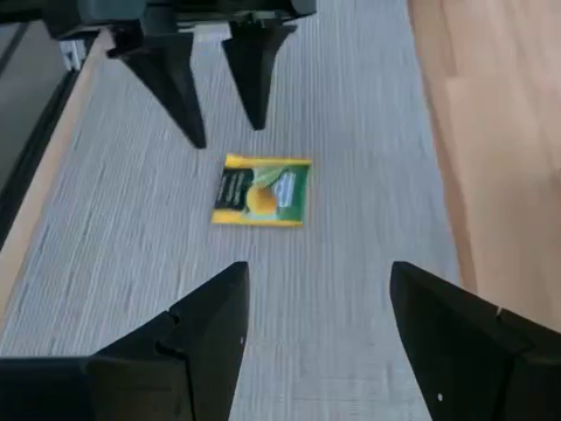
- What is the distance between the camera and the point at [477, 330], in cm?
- Approx. 6.4 centimetres.
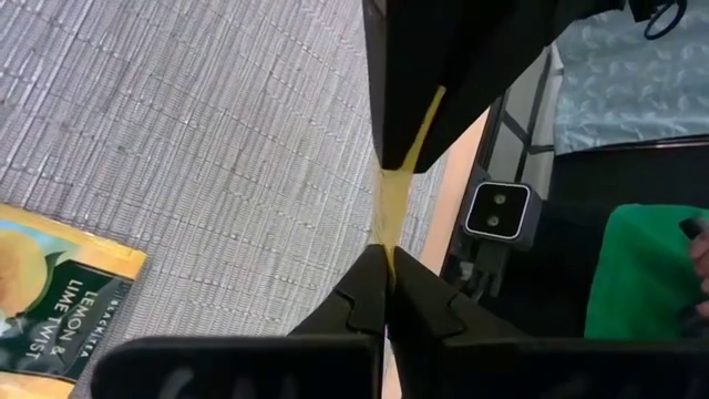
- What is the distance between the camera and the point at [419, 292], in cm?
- Approx. 7.5 centimetres.
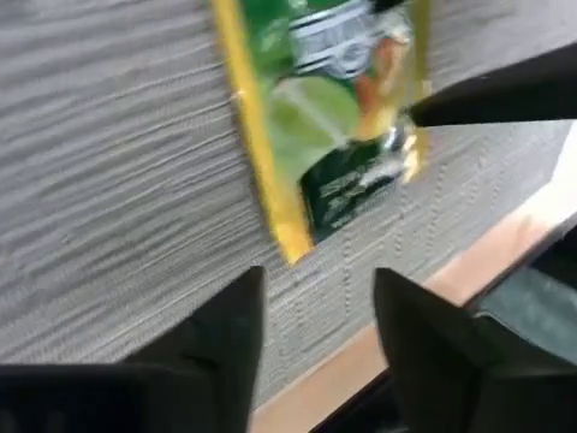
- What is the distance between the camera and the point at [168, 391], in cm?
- Approx. 3.9 centimetres.
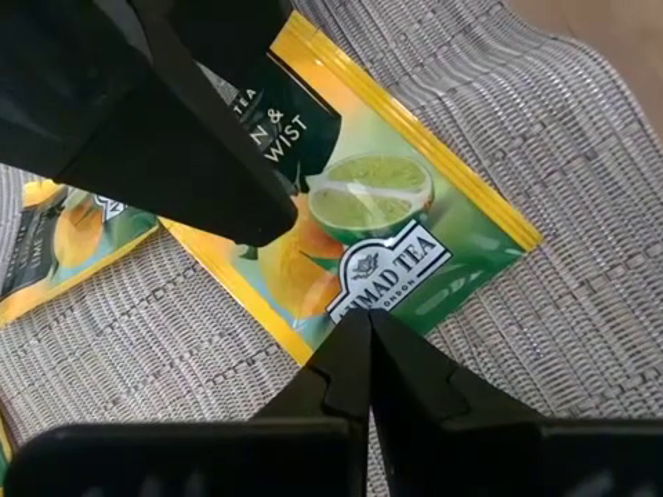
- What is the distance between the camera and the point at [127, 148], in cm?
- Approx. 7.0 centimetres.
